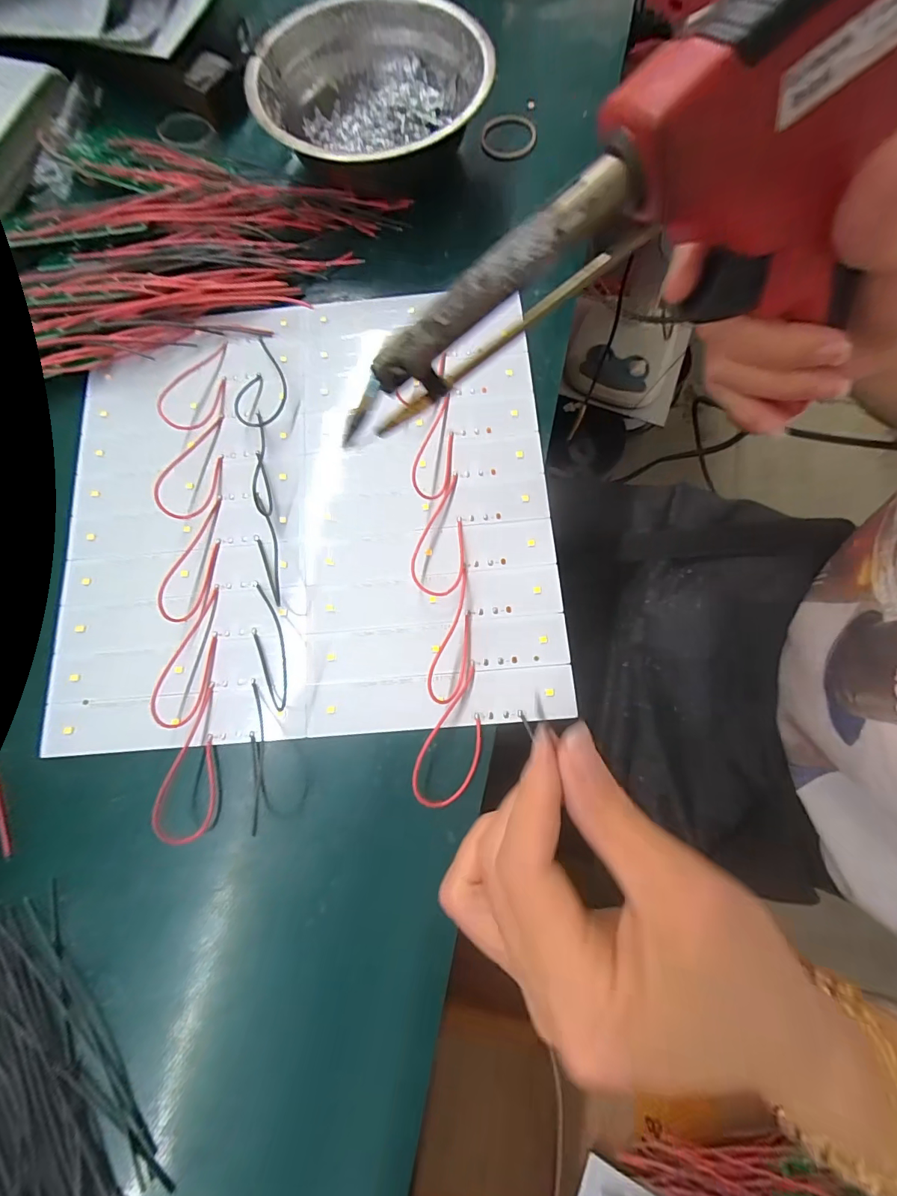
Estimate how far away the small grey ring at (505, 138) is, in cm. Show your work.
Endpoints: (480, 138), (537, 138)
Physical size ≈ 3.4 cm
Size in pixels = 537 - 480 = 57 px
Focal length ≈ 450 px
Distance from the camera = focal length × physical size / size in pixels = 450 × 3.4 / 57 = 26.8 cm
